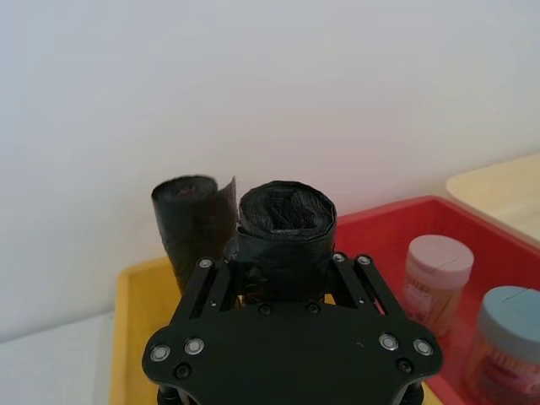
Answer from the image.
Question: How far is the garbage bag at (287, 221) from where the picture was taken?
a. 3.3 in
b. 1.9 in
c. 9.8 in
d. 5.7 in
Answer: d

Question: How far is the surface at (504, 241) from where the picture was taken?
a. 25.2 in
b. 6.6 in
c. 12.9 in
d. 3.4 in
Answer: c

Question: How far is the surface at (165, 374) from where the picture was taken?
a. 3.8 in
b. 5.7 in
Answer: a

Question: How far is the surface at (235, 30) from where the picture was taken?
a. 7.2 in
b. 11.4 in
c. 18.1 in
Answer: b

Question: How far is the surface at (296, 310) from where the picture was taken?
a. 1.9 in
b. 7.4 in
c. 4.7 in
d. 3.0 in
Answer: c

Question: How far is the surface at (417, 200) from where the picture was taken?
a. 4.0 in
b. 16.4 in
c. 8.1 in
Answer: b

